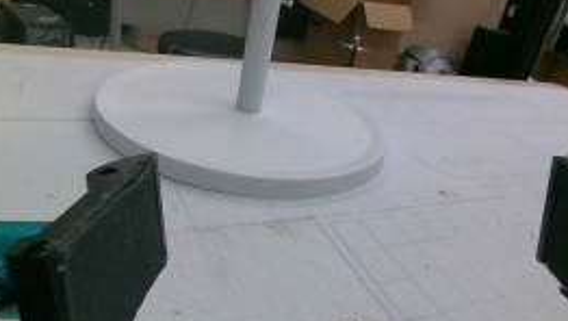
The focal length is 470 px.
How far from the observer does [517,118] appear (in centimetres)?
50.5

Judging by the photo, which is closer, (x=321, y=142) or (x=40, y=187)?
(x=40, y=187)

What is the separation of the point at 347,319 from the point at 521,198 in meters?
0.199

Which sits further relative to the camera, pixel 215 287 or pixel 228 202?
pixel 228 202

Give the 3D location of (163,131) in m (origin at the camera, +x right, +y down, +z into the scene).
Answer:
(-0.075, -0.018, 0.296)

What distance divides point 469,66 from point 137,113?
3.313m

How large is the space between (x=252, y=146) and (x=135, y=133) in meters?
0.071

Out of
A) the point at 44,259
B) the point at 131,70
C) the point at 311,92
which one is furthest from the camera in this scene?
the point at 311,92

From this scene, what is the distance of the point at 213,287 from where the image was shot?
19.9 centimetres

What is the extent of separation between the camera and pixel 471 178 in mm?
343

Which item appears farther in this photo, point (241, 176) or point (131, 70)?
point (131, 70)

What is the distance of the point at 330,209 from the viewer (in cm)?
26.9

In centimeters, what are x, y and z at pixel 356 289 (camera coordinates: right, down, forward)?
(3.3, 5.8, 21.2)

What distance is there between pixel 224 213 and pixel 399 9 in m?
2.262

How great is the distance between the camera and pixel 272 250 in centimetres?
22.7

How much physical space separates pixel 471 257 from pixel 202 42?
1.186 meters

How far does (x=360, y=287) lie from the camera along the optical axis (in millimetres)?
214

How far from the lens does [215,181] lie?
0.864 ft

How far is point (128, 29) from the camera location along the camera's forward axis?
6.627 ft

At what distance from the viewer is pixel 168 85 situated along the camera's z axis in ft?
1.209

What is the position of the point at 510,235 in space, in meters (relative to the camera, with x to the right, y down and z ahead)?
(0.137, 0.045, 0.279)

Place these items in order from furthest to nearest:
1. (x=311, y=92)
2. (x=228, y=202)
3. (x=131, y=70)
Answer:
(x=311, y=92)
(x=131, y=70)
(x=228, y=202)

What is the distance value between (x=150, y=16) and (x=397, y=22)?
1149 mm
